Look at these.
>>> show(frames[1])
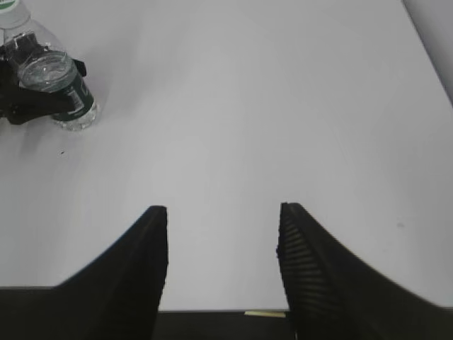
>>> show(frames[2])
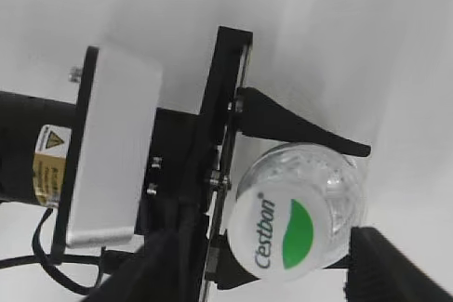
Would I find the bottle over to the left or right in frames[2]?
right
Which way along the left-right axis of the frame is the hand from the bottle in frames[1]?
right
